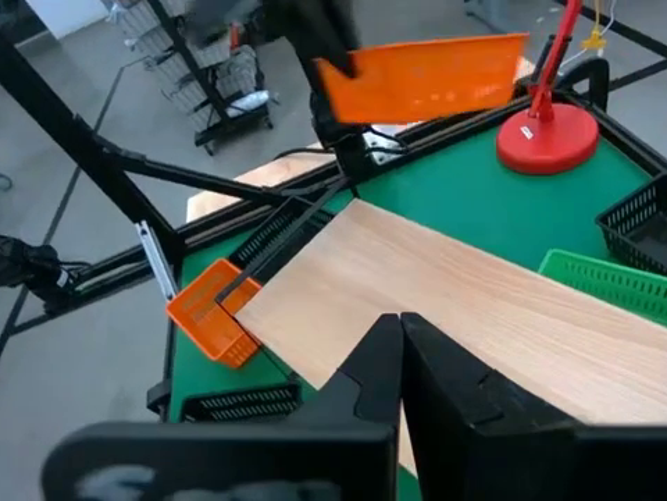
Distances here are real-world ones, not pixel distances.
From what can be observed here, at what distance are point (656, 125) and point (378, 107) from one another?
1.936 m

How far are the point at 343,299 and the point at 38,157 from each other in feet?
14.391

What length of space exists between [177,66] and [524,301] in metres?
2.659

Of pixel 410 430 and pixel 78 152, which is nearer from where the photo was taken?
pixel 410 430

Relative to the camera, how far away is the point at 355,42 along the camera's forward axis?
1.116ft

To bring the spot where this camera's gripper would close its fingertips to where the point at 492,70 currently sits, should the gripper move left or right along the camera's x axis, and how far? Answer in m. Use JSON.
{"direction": "right", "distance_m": 0.108}

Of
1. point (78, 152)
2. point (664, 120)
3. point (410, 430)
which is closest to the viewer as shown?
point (410, 430)

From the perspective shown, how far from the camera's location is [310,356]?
408mm

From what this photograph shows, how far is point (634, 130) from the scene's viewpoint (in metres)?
1.786

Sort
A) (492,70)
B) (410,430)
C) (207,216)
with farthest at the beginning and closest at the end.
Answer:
1. (207,216)
2. (492,70)
3. (410,430)

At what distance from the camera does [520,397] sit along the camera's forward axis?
2.49 inches

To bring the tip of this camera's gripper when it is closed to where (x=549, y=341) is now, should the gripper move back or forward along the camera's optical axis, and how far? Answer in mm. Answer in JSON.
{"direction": "forward", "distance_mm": 228}

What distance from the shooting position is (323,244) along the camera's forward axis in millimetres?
501

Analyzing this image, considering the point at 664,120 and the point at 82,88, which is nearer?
the point at 664,120

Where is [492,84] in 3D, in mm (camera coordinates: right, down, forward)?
(125, -131, 348)

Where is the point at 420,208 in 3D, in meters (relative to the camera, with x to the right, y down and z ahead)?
(0.137, -0.066, 0.699)

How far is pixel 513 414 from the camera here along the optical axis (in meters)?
0.058

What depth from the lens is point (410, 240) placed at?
1.503 ft

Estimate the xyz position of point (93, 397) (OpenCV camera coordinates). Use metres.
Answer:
(-0.978, 0.600, 1.863)

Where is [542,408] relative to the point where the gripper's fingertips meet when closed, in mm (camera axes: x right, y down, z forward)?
(13, 2, -49)

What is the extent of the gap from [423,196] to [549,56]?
26.6 cm

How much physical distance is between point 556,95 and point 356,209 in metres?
0.450

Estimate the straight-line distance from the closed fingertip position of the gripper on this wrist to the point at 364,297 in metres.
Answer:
0.324

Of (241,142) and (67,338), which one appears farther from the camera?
(241,142)

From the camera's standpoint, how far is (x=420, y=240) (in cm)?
45.4

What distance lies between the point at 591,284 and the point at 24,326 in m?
2.708

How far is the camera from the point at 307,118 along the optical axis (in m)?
2.668
